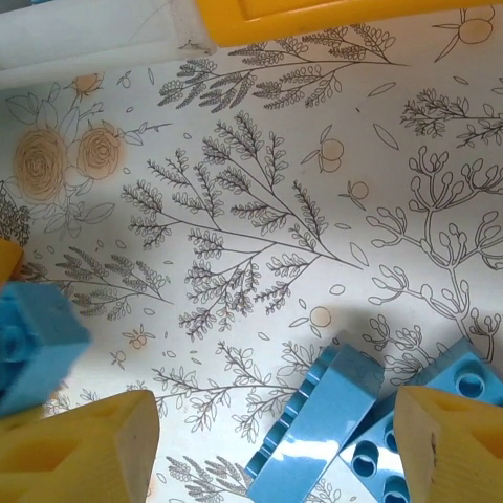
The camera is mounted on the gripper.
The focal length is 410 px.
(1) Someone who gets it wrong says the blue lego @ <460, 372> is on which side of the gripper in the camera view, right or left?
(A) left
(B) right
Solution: (A)
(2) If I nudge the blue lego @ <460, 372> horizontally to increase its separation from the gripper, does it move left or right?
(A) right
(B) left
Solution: (A)
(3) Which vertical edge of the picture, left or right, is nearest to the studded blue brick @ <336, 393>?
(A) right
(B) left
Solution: (A)
